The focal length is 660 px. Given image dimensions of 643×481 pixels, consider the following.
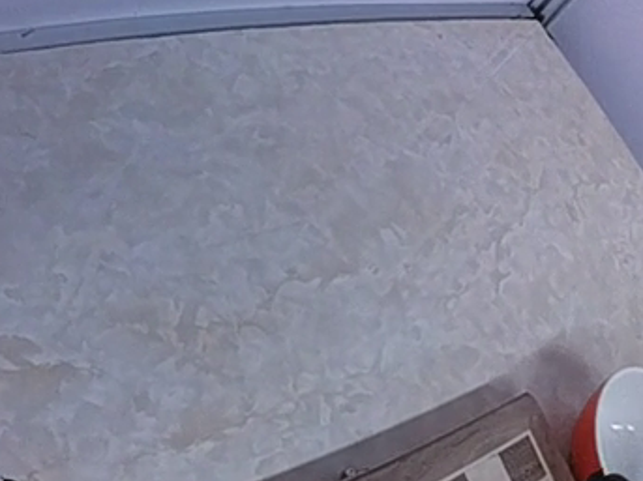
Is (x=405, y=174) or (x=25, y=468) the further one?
(x=405, y=174)

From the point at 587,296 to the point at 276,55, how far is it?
32.9cm

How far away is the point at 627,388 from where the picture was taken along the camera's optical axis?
43.6 centimetres

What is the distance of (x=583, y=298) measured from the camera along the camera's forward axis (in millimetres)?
536

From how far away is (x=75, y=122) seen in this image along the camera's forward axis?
39.8 cm

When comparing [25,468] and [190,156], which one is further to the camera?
[190,156]

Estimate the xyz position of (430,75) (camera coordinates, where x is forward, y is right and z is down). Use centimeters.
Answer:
(59.0, 10.0, -15.0)

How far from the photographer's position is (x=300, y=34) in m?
0.54

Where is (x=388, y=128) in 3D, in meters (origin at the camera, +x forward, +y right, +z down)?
(0.526, 0.054, -0.090)

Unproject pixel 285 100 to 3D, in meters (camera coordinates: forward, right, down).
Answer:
(0.489, -0.026, -0.105)

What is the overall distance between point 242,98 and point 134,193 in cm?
12.3

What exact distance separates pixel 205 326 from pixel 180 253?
4.7cm

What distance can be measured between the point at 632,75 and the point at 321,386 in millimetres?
604

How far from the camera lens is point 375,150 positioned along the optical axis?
1.659 ft

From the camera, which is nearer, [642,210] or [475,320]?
[475,320]

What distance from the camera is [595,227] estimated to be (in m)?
0.59

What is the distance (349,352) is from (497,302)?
0.463 ft

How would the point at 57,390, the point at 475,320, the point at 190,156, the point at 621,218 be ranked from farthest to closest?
the point at 621,218
the point at 475,320
the point at 190,156
the point at 57,390

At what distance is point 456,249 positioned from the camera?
19.40 inches

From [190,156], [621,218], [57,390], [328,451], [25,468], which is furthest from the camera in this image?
[621,218]

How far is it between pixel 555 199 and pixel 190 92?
34.2 centimetres

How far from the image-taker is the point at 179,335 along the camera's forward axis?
1.190 feet

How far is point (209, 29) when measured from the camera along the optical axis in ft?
1.65
